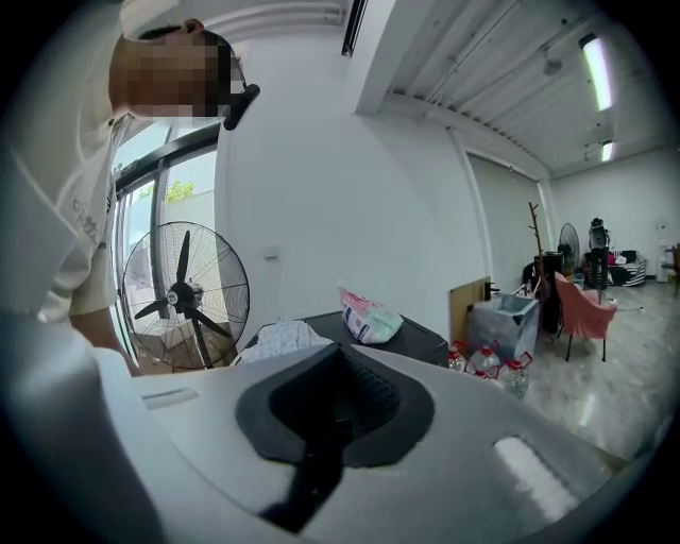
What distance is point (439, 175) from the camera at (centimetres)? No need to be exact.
120 centimetres

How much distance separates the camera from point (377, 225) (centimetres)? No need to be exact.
110 centimetres

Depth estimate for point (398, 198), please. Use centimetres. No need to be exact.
112 centimetres

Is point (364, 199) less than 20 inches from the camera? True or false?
false

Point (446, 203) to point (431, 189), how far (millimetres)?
188 millimetres

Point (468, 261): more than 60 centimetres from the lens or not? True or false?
true

